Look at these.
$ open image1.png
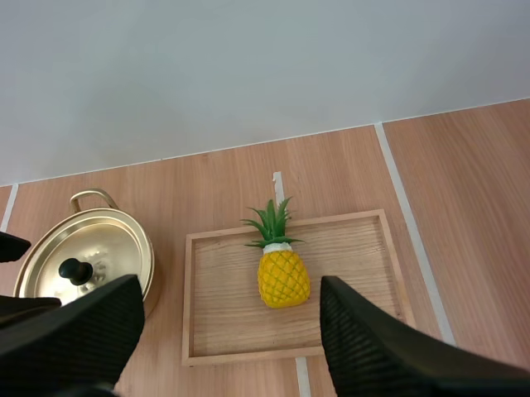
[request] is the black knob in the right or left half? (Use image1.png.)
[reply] left
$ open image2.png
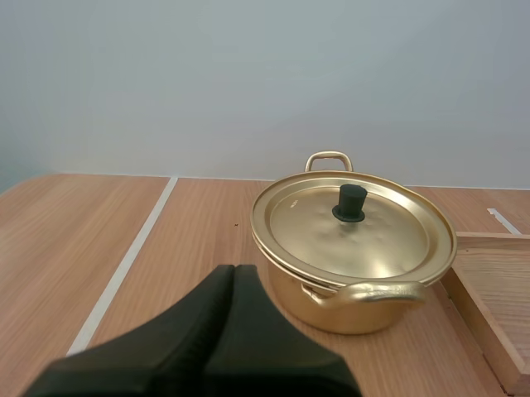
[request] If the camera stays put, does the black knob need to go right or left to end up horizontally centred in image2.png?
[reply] left
